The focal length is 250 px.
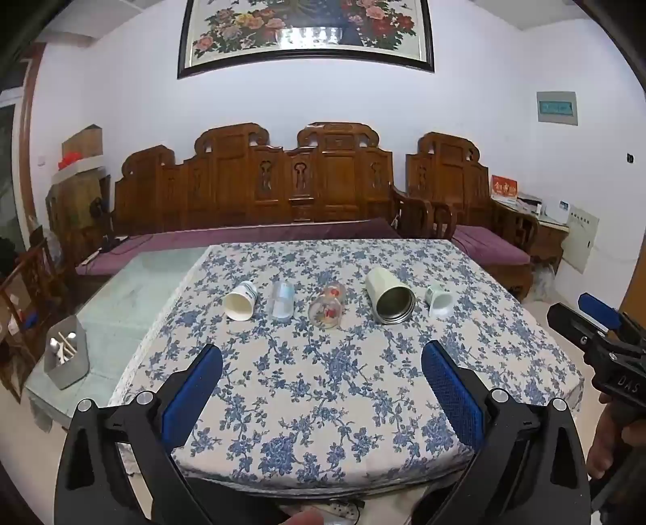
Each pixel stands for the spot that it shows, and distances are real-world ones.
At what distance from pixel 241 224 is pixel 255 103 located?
33.08 inches

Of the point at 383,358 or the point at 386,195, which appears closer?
the point at 383,358

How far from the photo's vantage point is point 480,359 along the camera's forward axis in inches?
15.89

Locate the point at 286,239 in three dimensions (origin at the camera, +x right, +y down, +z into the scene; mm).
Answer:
(-188, -182, 1271)

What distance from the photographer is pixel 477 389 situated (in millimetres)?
72

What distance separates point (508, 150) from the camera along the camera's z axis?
1.42 metres

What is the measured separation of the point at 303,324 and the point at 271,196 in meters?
1.19

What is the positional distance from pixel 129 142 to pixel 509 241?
2.92m

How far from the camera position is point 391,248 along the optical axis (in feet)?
2.91

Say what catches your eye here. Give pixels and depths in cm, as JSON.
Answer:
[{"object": "worktop", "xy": [323, 423], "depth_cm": 31.6}, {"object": "steel tumbler", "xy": [391, 295], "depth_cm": 51.2}]

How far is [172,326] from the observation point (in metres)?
0.49

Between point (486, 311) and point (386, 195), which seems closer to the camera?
point (486, 311)

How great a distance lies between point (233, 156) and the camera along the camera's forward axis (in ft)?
4.68

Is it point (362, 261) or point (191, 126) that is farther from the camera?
point (191, 126)

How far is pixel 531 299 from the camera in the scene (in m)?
1.35

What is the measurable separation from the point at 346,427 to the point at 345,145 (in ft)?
5.09

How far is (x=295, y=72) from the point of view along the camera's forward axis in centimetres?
122.5

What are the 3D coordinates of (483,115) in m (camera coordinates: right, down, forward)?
(1.245, -1.234, 1.327)
